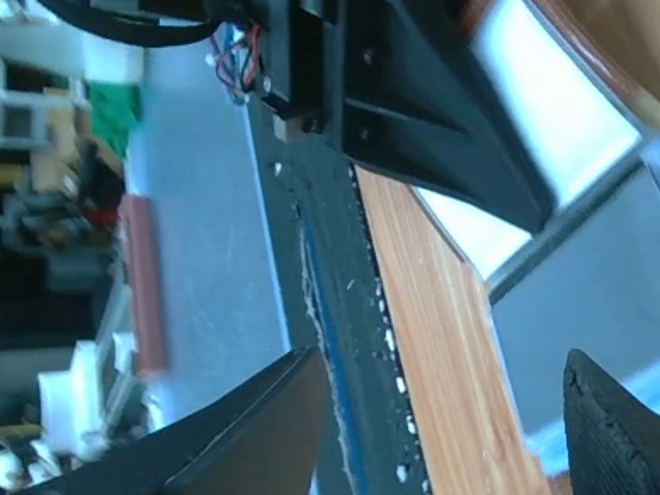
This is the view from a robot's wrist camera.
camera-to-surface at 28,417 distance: 106 centimetres.
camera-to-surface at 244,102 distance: 56 centimetres.
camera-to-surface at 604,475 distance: 9 centimetres.
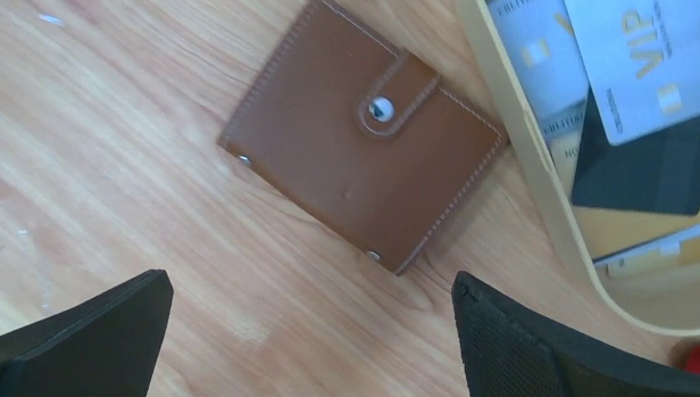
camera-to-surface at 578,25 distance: 20 centimetres.
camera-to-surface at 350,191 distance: 22 centimetres.
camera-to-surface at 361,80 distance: 21 centimetres.
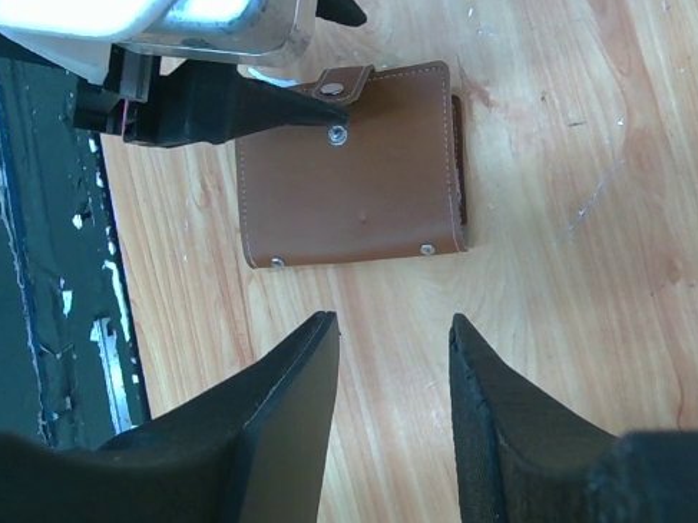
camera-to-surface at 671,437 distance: 3 centimetres.
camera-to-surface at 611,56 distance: 24 centimetres.
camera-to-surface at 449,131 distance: 25 centimetres.
